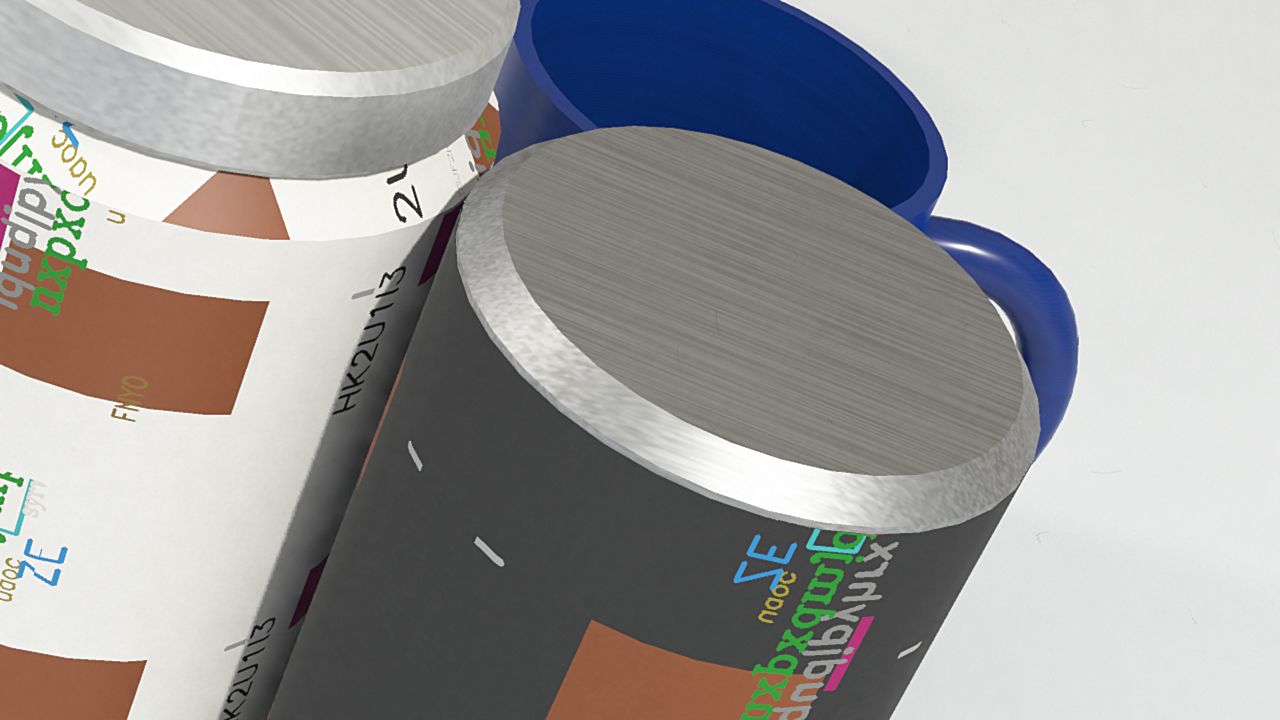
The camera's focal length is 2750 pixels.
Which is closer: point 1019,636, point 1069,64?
Point 1019,636
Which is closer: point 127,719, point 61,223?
Point 61,223
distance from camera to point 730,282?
323 mm
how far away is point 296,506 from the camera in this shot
351 mm
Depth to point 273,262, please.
318 mm
